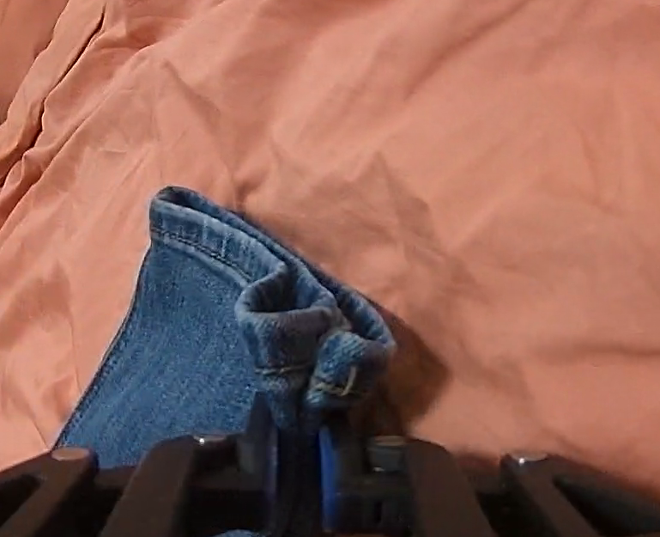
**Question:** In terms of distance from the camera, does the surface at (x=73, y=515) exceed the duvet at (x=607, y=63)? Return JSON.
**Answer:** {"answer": false}

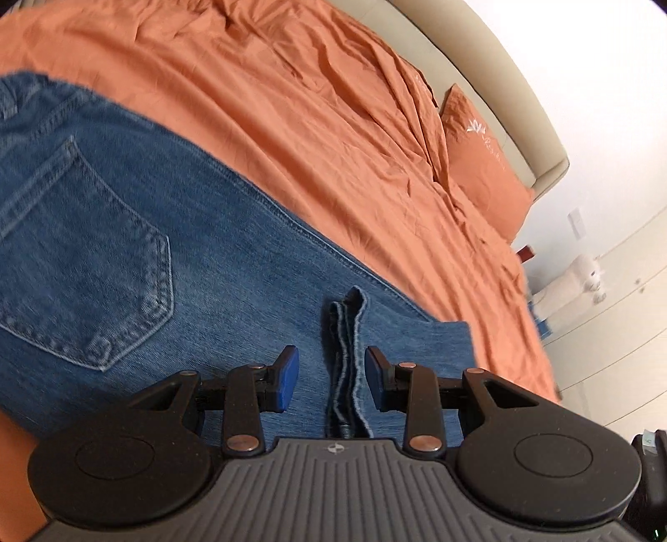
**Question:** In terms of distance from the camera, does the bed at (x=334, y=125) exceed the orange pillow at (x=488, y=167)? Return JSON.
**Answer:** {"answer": false}

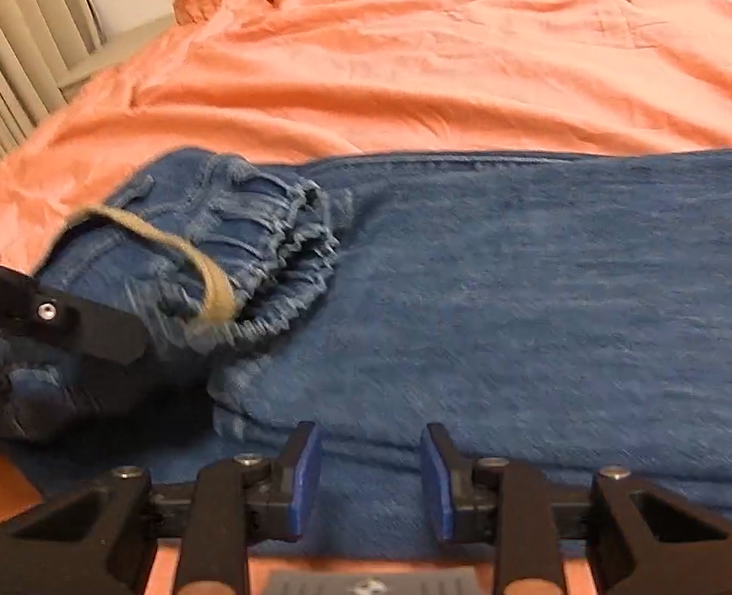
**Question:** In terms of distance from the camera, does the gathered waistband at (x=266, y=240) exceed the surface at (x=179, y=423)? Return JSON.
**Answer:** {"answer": true}

